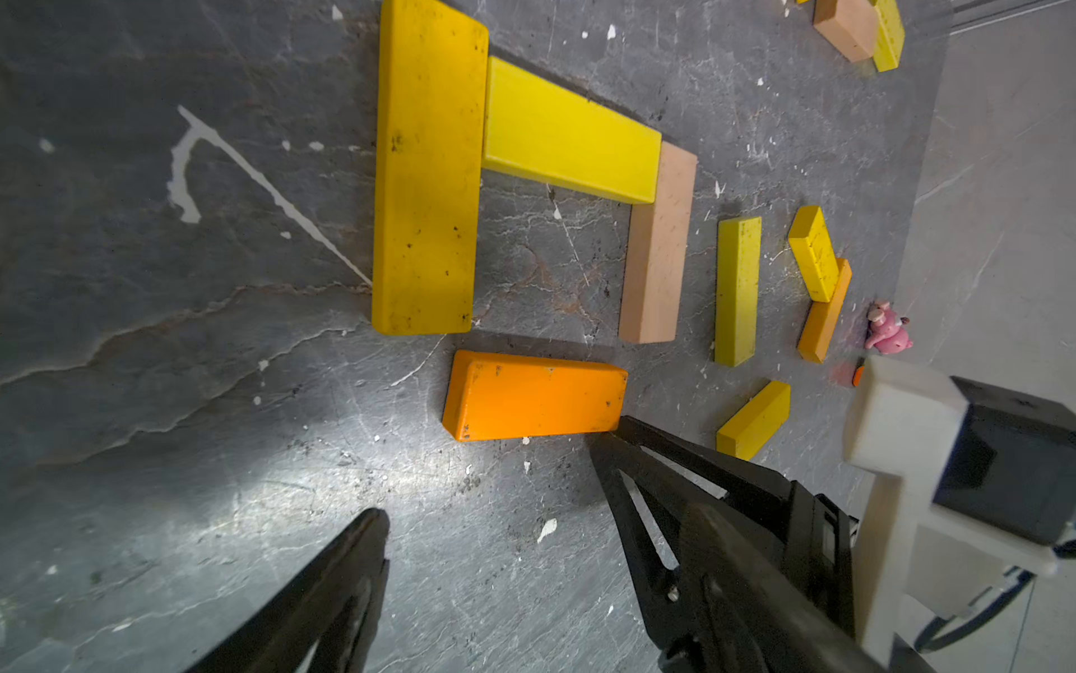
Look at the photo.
How long is the bright yellow block at pixel (x=737, y=232) in mm? Format: JSON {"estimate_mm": 87}
Teleop here, how wide is the orange block at pixel (x=513, y=396) so I can set the jaws in mm? Format: JSON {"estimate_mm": 29}
camera to the bright yellow block at pixel (x=737, y=232) distance pls
Use mm. Format: JSON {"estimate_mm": 225}
